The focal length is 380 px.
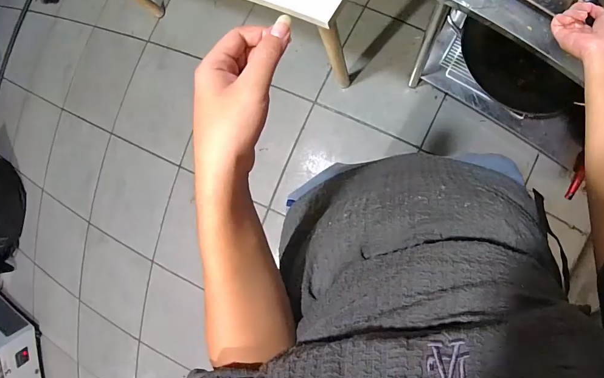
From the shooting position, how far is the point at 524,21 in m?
0.478

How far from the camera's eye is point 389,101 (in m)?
1.296

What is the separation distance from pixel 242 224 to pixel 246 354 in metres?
0.118

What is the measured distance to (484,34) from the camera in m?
0.995

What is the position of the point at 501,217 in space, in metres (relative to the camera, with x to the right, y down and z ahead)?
(0.189, 0.025, 0.322)

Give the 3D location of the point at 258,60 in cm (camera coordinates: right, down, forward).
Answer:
(-3.6, -9.3, 26.3)

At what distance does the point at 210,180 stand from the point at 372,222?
155 millimetres

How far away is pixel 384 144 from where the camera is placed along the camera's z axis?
52.23 inches

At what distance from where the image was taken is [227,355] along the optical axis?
12.56 inches

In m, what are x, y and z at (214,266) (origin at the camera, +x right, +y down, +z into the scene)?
(-0.075, 0.061, 0.302)

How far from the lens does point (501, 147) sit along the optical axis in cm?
117.4

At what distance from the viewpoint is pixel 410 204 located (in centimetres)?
34.3

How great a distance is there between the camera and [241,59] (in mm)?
294

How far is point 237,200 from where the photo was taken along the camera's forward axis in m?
0.297
